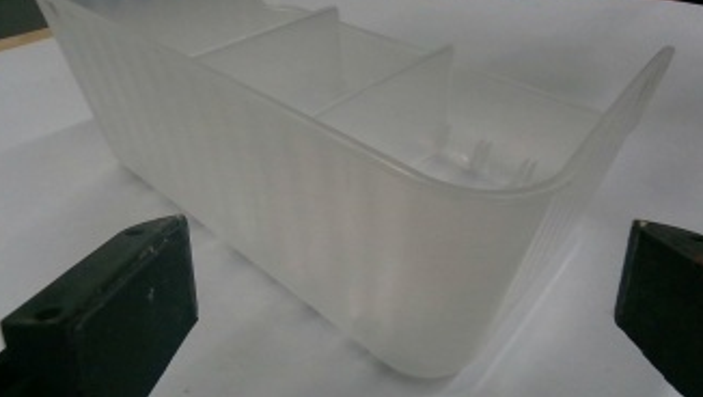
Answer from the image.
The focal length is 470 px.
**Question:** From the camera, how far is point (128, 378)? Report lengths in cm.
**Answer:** 7.3 centimeters

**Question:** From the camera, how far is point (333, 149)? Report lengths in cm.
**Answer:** 11.9 centimeters

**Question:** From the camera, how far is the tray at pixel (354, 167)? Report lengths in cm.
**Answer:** 11.7 centimeters

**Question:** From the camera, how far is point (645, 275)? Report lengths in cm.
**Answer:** 7.5 centimeters

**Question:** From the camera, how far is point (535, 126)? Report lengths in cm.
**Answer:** 22.5 centimeters

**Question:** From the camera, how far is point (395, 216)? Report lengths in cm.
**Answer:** 11.7 centimeters

